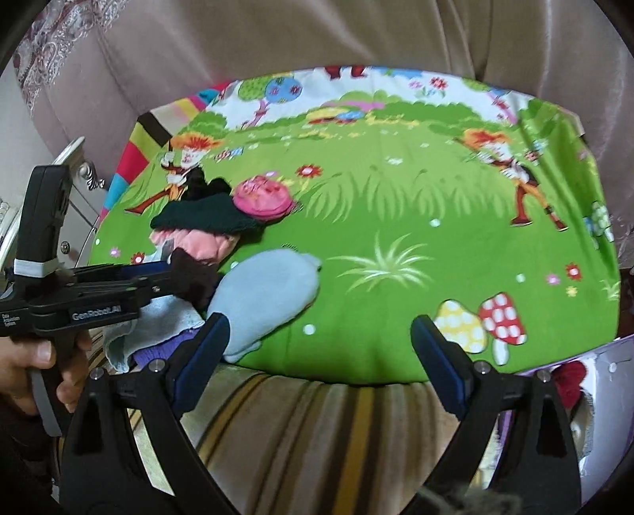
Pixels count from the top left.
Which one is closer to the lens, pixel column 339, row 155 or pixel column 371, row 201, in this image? pixel column 371, row 201
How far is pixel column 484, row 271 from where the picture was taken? approximately 20.8 centimetres
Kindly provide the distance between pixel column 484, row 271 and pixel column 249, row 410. approximately 24.4 centimetres
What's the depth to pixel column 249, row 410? approximately 13.1 centimetres
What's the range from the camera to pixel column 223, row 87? approximately 52.9 centimetres
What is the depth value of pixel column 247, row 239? approximately 27.8 centimetres
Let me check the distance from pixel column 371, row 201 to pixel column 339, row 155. approximately 11.5 centimetres
